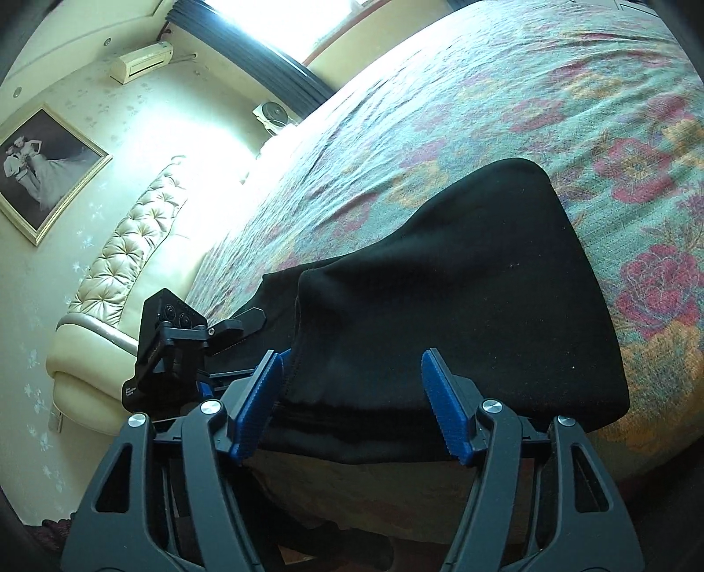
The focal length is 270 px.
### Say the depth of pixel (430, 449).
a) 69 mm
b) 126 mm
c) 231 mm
b

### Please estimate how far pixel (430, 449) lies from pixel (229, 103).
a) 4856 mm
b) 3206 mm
b

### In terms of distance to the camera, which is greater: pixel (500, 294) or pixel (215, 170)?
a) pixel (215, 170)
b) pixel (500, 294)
a

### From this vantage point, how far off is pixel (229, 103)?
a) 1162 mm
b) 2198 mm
b

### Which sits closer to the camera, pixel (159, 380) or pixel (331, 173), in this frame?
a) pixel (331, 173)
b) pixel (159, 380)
b

